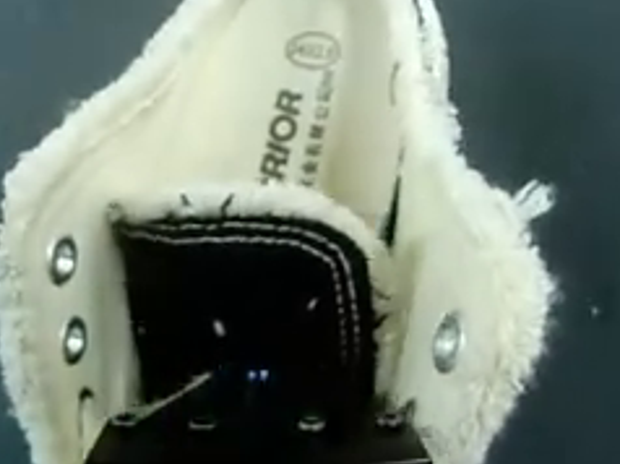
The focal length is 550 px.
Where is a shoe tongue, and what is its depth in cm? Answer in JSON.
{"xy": [248, 293], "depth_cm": 12.1}
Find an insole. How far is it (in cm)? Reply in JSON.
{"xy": [282, 102], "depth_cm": 16.4}
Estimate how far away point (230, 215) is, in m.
0.12
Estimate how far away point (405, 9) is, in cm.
13.2
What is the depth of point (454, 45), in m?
0.18
